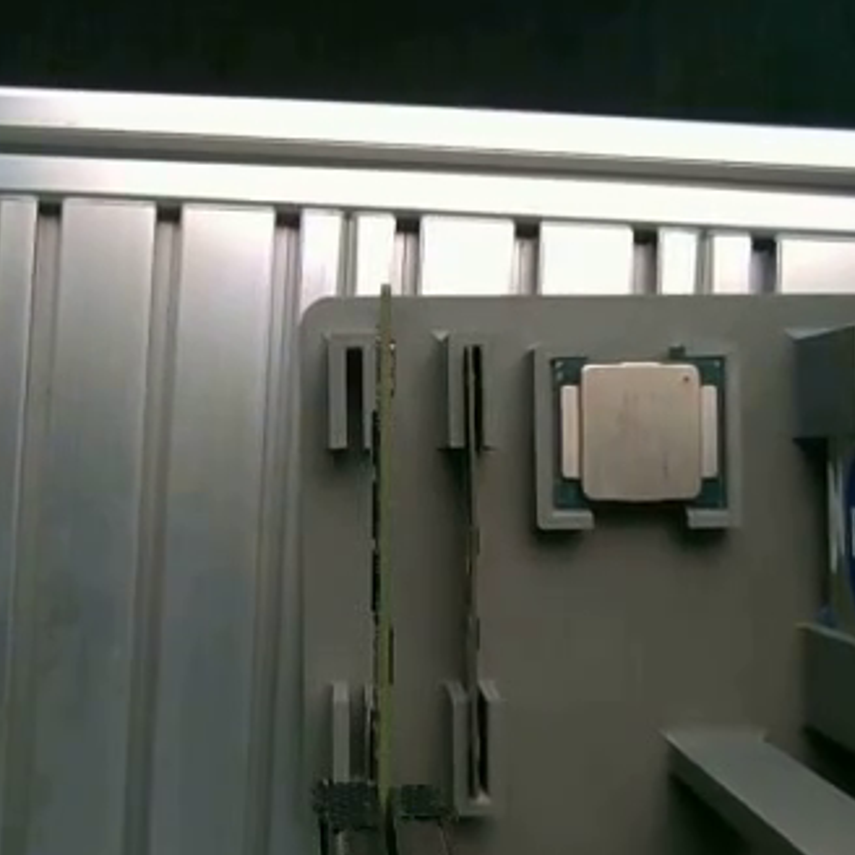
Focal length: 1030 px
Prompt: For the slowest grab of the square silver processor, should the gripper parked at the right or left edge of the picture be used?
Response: left

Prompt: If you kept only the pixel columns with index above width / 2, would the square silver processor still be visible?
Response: yes

